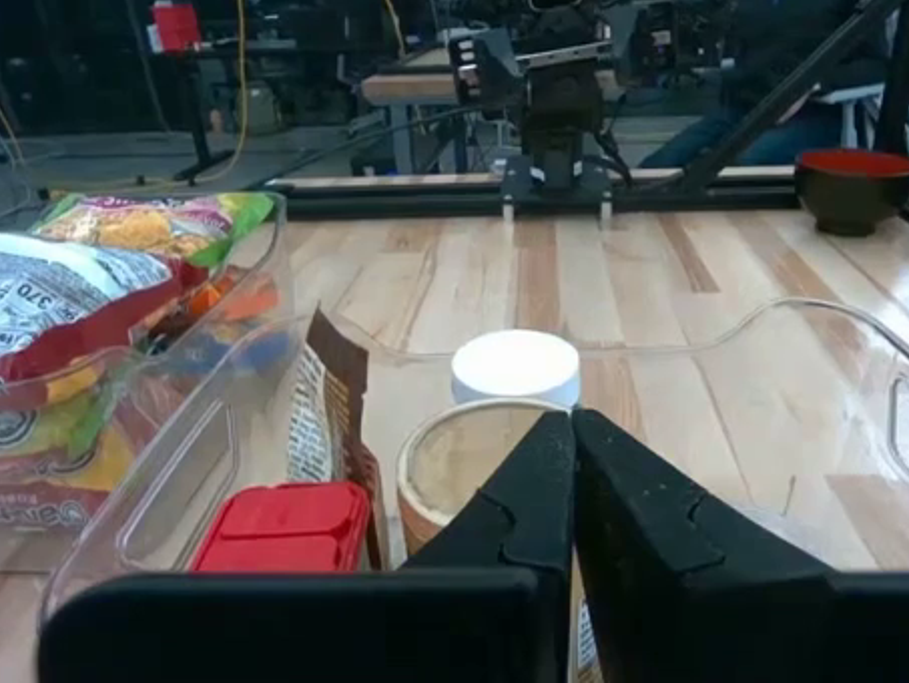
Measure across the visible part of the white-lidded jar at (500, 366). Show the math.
Physical size ≈ 4.5 cm
Edge pixels: (452, 364), (578, 371)
Apparent size = sqrt((578 - 452)^2 + (371 - 364)^2) = 126 px
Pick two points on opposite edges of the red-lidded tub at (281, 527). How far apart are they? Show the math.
Physical size ≈ 4.7 cm
Edge pixels: (209, 526), (366, 526)
Apparent size = 366 - 209 = 157 px
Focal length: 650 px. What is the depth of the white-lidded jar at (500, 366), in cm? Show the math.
Distance = focal length * physical size / apparent size = 650 * 4.5 / 126 = 23.2 cm
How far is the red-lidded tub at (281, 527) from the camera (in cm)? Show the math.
Distance = focal length * physical size / apparent size = 650 * 4.7 / 157 = 19.5 cm
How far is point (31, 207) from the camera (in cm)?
374.1
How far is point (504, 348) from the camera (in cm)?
24.2
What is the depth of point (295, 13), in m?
4.352
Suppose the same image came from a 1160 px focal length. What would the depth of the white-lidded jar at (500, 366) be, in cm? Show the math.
Distance = focal length * physical size / apparent size = 1160 * 4.5 / 126 = 41.4 cm
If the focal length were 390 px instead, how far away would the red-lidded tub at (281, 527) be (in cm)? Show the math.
Distance = focal length * physical size / apparent size = 390 * 4.7 / 157 = 11.7 cm
